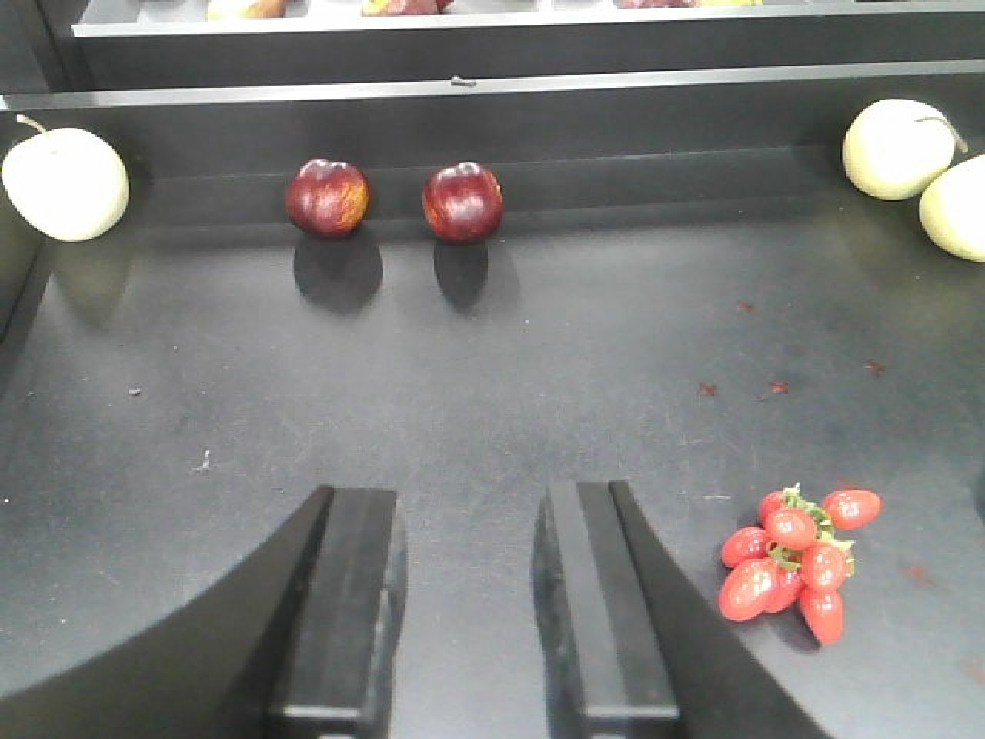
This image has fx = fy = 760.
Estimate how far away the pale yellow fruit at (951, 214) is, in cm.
59.0
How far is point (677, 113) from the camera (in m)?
0.687
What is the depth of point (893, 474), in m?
0.473
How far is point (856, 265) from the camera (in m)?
0.612
